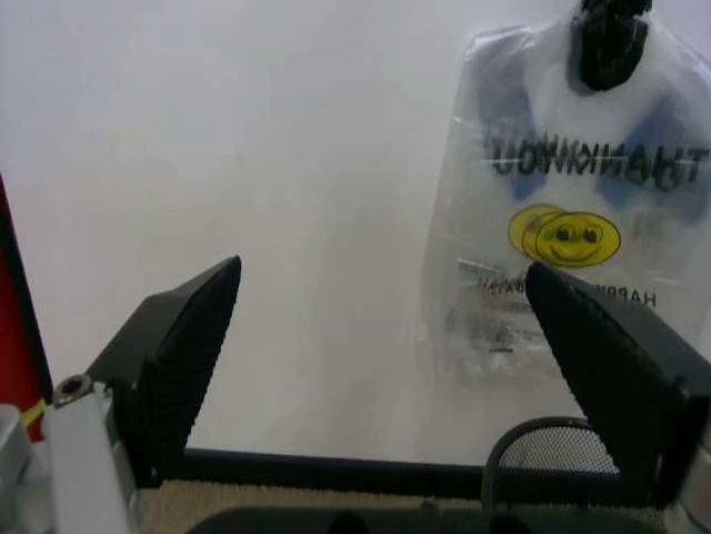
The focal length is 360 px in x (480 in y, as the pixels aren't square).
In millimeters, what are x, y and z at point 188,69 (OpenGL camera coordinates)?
(-208, 191, -453)

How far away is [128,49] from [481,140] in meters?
0.456

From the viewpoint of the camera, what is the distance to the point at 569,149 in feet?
1.539

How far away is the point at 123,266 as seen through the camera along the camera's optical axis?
0.529 metres

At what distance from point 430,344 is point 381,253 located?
134 mm

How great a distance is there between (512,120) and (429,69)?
119mm

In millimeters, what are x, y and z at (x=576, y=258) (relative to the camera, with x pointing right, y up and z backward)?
(314, 14, -508)

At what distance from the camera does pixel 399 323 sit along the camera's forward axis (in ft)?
1.782

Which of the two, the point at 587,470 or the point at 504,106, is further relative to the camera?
the point at 587,470

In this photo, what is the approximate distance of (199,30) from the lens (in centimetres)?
44.0

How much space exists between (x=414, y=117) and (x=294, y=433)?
41.7cm

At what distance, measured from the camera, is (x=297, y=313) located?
544 mm

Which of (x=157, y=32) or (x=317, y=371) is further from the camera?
(x=317, y=371)

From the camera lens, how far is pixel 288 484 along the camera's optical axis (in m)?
0.625

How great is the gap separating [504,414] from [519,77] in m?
0.382

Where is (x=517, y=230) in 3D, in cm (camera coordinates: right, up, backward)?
(22.7, 4.2, -50.0)

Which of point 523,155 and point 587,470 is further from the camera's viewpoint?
point 587,470

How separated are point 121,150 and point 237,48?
0.192m

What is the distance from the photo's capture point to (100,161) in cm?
48.8

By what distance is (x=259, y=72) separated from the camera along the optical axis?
452 mm

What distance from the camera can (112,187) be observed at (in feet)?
1.631
